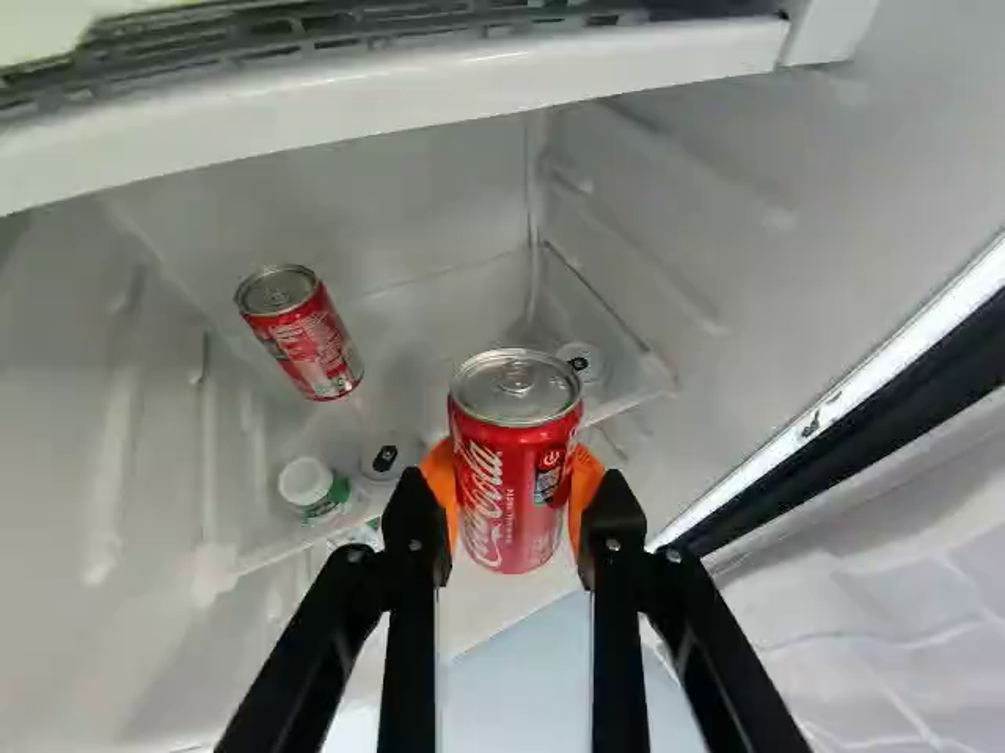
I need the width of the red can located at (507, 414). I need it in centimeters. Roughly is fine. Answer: 5 cm
